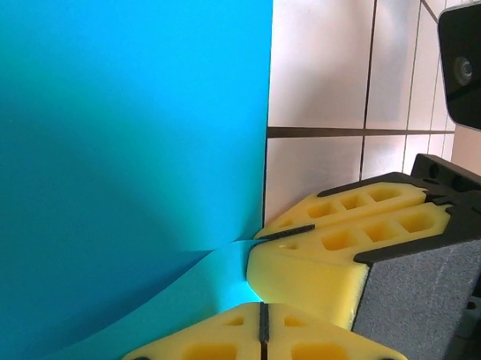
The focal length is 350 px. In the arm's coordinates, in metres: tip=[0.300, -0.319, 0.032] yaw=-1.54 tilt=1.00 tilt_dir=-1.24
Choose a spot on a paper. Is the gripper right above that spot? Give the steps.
Paper: at (120, 154)
Where the gripper would land: (206, 297)
Gap right in the image ≈ -0.025 m
Gap up in the image ≈ 0.045 m
Image right, in the arm's axes = (cos(yaw), sin(yaw)) = (cos(-1.54), sin(-1.54)) = (0.031, -1.000)
Image up, in the arm's axes = (-sin(yaw), cos(yaw)) = (1.000, 0.031)
Move = gap right · image right + gap up · image up = -0.025 · (0.031, -1.000) + 0.045 · (1.000, 0.031) = (0.044, 0.026) m
Target = tip + move = (0.300, -0.319) + (0.044, 0.026) = (0.344, -0.293) m
Distance to move = √(0.044² + 0.026²) = 0.051 m
Lined up (within 0.02 m)? 0.051 ≥ 0.02, so no
